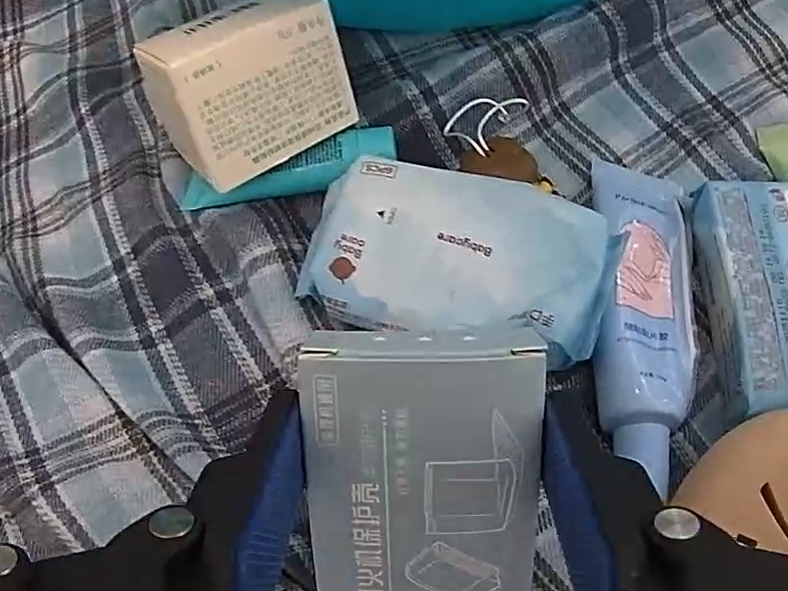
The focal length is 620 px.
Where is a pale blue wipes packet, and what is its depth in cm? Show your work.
Location: (450, 262)
Edges: (314, 232), (610, 288)
Size in the image = sqrt((610 - 314)**2 + (288 - 232)**2) = 301 px
True size ~ 8.1 cm
Depth = focal length * true size / size in the image = 620 * 8.1 / 301 = 16.7 cm
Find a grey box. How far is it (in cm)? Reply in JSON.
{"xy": [422, 478], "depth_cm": 11.1}
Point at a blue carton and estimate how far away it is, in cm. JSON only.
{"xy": [775, 292], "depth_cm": 15.5}
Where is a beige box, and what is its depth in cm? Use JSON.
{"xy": [249, 87], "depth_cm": 16.4}
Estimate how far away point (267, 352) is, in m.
0.168
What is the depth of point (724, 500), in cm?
11.9
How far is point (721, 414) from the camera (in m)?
0.151
